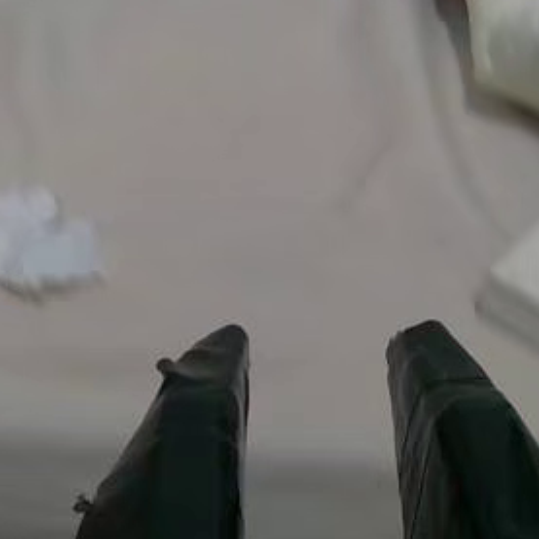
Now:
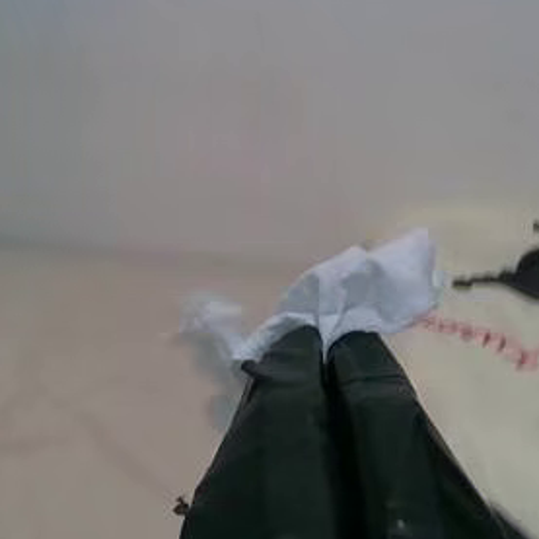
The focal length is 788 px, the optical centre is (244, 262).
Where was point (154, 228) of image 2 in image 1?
out of view
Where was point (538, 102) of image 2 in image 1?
out of view
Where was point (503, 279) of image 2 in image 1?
out of view
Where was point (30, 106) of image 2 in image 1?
out of view
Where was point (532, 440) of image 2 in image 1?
out of view
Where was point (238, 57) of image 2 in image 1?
out of view
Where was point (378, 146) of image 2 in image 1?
out of view
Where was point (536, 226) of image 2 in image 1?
out of view
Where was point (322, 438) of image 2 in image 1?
on the gripper
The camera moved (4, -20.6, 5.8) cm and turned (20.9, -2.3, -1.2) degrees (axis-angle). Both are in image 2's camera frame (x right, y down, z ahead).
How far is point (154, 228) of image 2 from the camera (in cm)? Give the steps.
In image 1: out of view, so can't triangulate
Depth by eye ≈ 95.9 cm
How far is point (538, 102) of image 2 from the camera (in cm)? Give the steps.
In image 1: out of view, so can't triangulate
Depth by eye ≈ 87.1 cm
